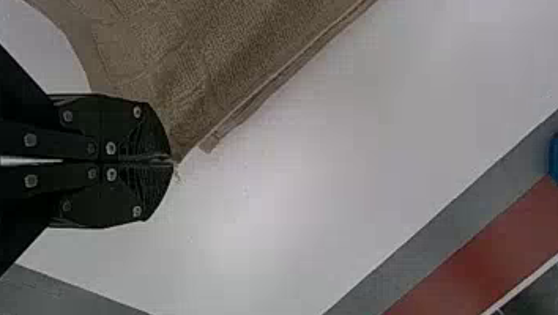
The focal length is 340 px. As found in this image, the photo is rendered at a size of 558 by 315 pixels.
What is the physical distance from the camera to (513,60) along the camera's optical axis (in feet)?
1.083

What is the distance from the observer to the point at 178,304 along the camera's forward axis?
351mm

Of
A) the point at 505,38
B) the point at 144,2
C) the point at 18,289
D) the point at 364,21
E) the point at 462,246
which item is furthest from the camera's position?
the point at 462,246

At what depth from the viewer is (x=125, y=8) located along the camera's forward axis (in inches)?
8.35

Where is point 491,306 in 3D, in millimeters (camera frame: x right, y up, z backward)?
(1499, -1054, -2363)

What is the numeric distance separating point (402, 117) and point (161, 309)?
30.7 centimetres

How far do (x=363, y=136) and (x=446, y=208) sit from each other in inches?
62.41

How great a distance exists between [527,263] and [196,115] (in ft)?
8.906

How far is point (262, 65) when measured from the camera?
0.245 m

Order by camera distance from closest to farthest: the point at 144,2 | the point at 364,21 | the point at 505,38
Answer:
1. the point at 144,2
2. the point at 364,21
3. the point at 505,38

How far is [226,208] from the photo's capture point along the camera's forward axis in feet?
1.027

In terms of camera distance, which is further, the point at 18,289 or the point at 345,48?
the point at 18,289

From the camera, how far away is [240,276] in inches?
14.07

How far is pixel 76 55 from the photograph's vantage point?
22.3cm

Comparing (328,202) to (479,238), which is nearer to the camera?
(328,202)

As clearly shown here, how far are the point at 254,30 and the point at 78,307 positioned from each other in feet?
4.754

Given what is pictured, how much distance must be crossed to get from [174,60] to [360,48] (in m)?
0.148

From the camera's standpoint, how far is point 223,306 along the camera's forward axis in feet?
1.218

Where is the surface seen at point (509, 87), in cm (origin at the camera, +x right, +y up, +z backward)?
(23.7, 7.2, -34.4)

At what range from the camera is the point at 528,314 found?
2.610 meters

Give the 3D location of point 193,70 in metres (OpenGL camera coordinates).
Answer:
(-0.058, 0.059, -0.232)

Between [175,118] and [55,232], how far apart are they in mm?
142
